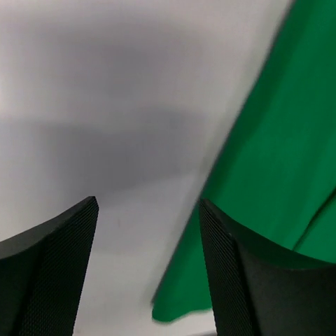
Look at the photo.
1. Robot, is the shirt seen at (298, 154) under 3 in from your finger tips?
no
